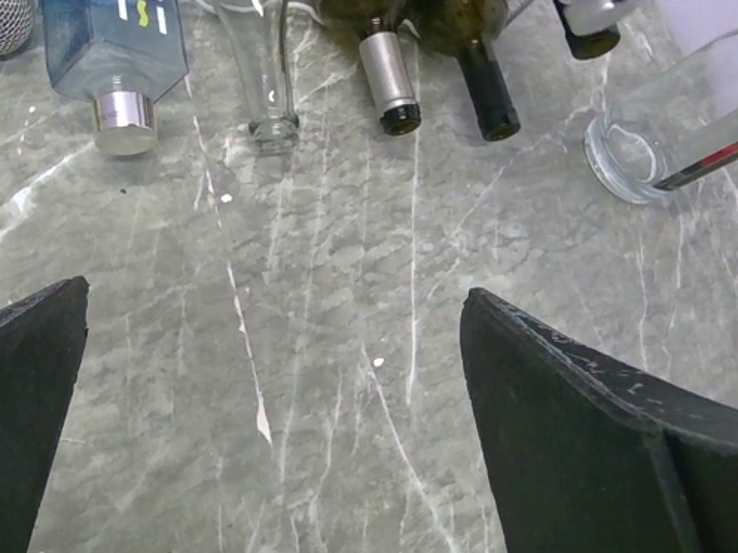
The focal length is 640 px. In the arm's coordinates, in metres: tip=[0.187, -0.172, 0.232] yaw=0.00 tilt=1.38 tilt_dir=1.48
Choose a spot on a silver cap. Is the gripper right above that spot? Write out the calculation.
Silver cap: pixel (122, 106)
Going straight down, the gripper lands at: (101, 432)
Error right in the picture ≈ -0.024 m (as if seen from straight overhead; perspective puts the point's pixel right of the landing spot)
Error up in the picture ≈ 0.157 m
Picture right, in the arm's axes = (cos(yaw), sin(yaw)) = (cos(0.00), sin(0.00)) = (1.000, 0.000)
Picture up, in the arm's axes = (-sin(yaw), cos(yaw)) = (0.000, 1.000)
Move = error right · picture right + error up · picture up = -0.024 · (1.000, 0.000) + 0.157 · (0.000, 1.000) = (-0.024, 0.157) m
New position = tip + move = (0.187, -0.172) + (-0.024, 0.157) = (0.163, -0.015) m
Distance to move = √((-0.024)² + 0.157²) = 0.159 m
Lined up (within 0.02 m)? 0.159 ≥ 0.02, so no
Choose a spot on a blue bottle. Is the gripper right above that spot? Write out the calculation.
Blue bottle: pixel (109, 0)
Going straight down, the gripper lands at: (101, 432)
Error right in the picture ≈ -0.042 m
Error up in the picture ≈ 0.205 m
Picture right, in the arm's axes = (cos(yaw), sin(yaw)) = (cos(0.00), sin(0.00)) = (1.000, 0.000)
Picture up, in the arm's axes = (-sin(yaw), cos(yaw)) = (0.000, 1.000)
Move = error right · picture right + error up · picture up = -0.042 · (1.000, 0.000) + 0.205 · (0.000, 1.000) = (-0.042, 0.205) m
New position = tip + move = (0.187, -0.172) + (-0.042, 0.205) = (0.145, 0.033) m
Distance to move = √((-0.042)² + 0.205²) = 0.209 m
Lined up (within 0.02 m)? 0.209 ≥ 0.02, so no
